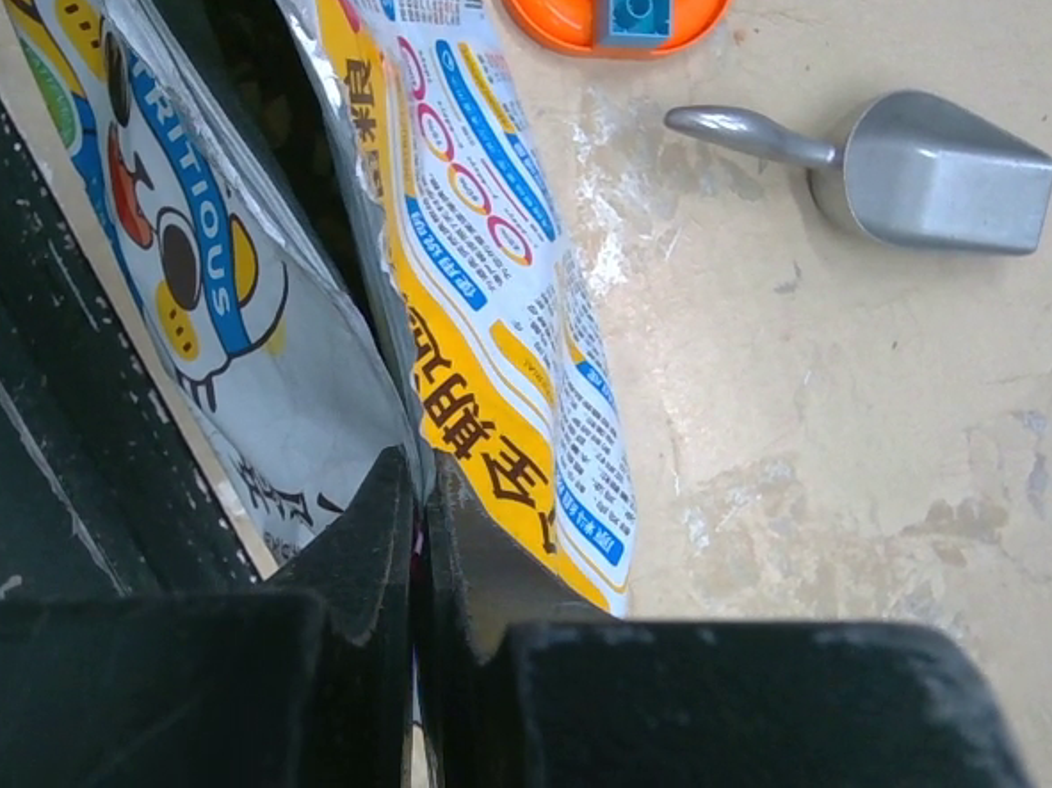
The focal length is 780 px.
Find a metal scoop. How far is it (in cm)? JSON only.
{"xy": [926, 178], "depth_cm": 42.0}
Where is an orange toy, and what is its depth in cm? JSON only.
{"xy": [554, 4], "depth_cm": 38.5}
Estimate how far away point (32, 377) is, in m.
0.373
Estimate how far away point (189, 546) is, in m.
0.395
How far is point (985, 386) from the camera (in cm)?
46.5
